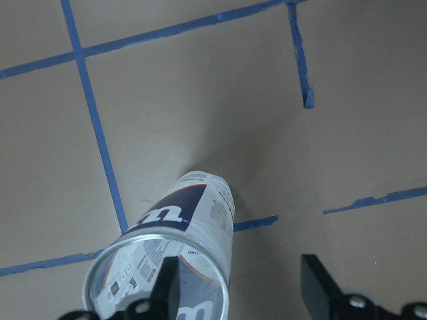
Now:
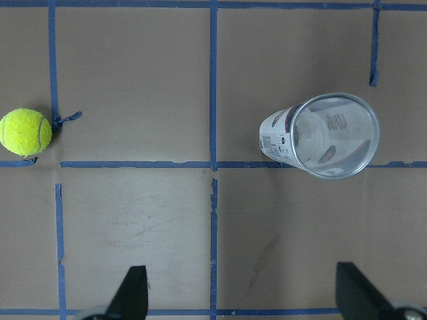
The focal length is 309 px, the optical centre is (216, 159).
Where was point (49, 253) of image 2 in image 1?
out of view
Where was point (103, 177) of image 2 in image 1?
[12, 285]
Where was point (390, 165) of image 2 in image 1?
[356, 205]
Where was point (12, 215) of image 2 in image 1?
out of view
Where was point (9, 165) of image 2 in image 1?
out of view
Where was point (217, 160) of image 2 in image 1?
hidden
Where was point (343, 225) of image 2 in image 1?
hidden
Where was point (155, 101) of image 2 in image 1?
[43, 187]
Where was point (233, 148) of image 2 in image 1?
hidden
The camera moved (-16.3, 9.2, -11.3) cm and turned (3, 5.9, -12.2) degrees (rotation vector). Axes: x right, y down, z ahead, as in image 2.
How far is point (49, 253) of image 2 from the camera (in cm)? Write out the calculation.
Match in image 1: out of view, so can't triangulate
Depth: about 48.6 cm
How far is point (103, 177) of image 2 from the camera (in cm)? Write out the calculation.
Match in image 1: (12, 285)
Lens distortion: small
Corrected for the turn = (12, 285) rotated by (-3, -5.9, 12.2) degrees = (-69, 261)
Parallax in x = -69 - 103 = -172 px
Pixels from centre = -69 - 216 = -285 px
Depth = (focal length * move right - pixels from centre * move ahead) / parallax = (309 * (-16.3) - (-285) * (-11.3)) / (-172) = (-5036.7 - 3220.5) / (-172) = -8257.2 / (-172) = 48.0 cm
